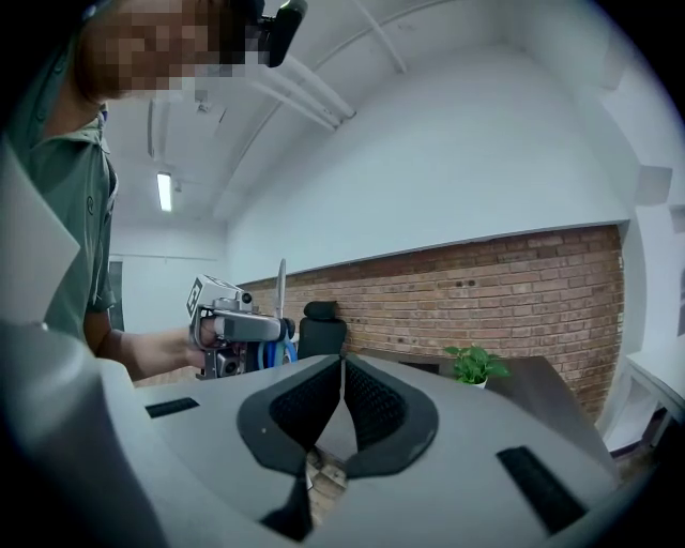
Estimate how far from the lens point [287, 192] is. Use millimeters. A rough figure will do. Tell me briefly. Estimated at 1645 millimeters.
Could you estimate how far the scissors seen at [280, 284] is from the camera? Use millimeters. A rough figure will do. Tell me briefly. 187 millimeters from the camera.
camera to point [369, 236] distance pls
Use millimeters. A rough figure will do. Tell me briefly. Looks like 998 millimeters.
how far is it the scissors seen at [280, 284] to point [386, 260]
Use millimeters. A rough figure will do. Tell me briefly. Close to 953 millimeters.
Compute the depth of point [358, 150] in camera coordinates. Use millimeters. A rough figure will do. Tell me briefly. Roughly 1059 millimeters from the viewpoint.
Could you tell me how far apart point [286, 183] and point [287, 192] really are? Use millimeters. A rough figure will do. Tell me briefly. About 135 millimeters apart.
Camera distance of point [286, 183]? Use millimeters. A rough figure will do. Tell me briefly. 1671 millimeters from the camera.
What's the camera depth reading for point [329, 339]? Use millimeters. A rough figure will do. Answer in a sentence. Its depth is about 1168 millimeters.
